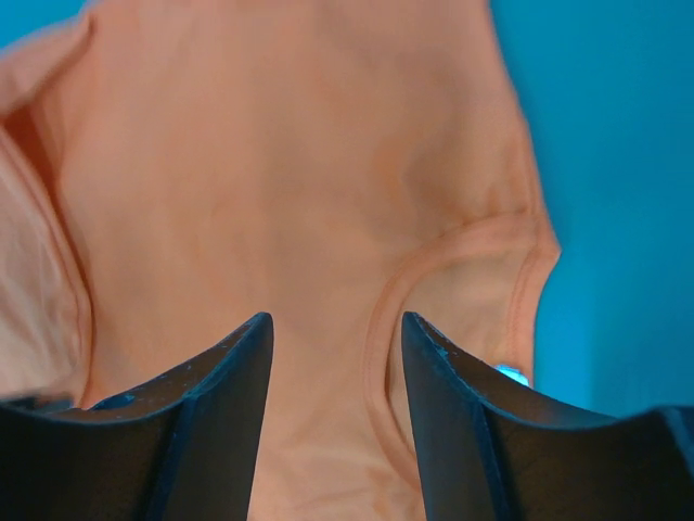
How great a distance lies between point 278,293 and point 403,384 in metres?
0.089

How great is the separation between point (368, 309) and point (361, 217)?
0.051 m

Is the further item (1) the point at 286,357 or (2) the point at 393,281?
(1) the point at 286,357

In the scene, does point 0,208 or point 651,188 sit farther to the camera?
point 0,208

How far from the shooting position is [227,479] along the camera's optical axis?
0.297 ft

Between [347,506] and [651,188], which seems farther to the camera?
[347,506]

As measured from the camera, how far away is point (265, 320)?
135 millimetres

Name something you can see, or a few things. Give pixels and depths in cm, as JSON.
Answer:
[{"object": "collar", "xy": [455, 282], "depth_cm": 21.4}]

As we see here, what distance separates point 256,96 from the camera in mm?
226

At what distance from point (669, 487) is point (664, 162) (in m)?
0.189

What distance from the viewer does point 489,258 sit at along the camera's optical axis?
20.7 centimetres

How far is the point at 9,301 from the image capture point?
330mm

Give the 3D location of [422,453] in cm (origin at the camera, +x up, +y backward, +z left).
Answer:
(-5.1, -11.3, -2.0)

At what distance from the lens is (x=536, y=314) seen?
208 mm

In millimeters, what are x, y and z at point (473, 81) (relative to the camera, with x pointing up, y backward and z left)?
(82, -190, -57)

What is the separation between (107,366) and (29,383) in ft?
0.312

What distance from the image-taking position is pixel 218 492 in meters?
0.084

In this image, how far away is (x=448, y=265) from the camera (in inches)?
8.40
